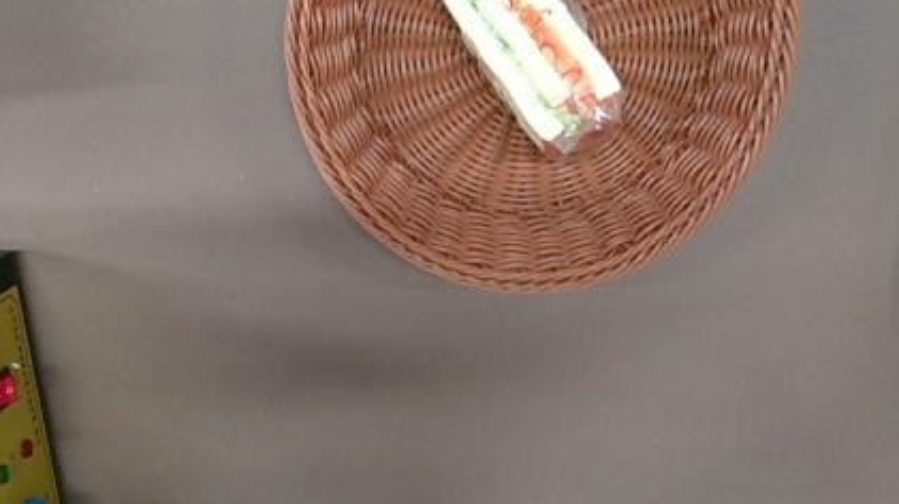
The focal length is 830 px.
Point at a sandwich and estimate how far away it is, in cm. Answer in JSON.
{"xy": [526, 28], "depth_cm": 44.1}
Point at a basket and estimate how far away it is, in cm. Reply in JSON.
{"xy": [366, 137], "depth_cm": 53.4}
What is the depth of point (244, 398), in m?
0.64
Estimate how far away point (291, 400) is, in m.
0.63
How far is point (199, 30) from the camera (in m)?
0.54
